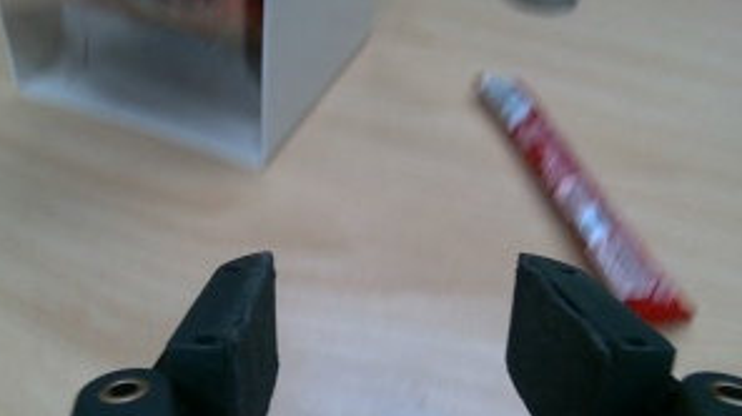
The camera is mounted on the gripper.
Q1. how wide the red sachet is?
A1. 1.9 centimeters.

